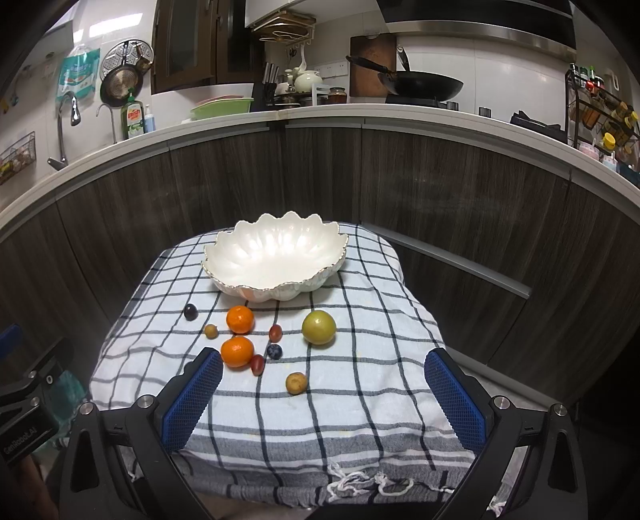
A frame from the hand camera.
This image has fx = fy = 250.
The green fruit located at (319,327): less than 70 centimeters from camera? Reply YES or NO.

YES

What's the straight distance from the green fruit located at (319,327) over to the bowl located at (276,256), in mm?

Around 262 millimeters, point to point.

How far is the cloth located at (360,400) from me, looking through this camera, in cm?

26.1 centimeters or so.

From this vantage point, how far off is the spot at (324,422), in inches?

About 9.4 inches from the camera.

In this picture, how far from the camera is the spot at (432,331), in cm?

I'd estimate 34.0 centimeters.

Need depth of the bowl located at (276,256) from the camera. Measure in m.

The camera is 0.534 meters from the bowl located at (276,256).

